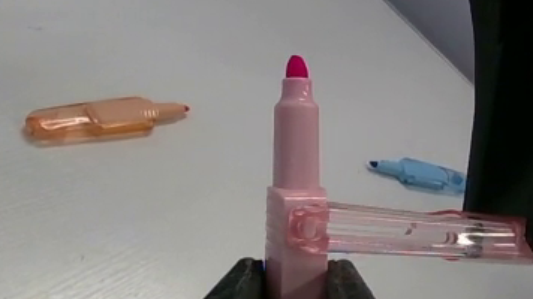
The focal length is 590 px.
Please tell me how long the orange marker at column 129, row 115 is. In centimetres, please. approx. 11.3 cm
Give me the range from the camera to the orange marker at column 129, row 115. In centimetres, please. approx. 39.8 cm
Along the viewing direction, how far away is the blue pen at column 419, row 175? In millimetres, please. approx. 519 mm
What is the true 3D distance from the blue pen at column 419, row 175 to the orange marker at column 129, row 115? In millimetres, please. approx. 252 mm
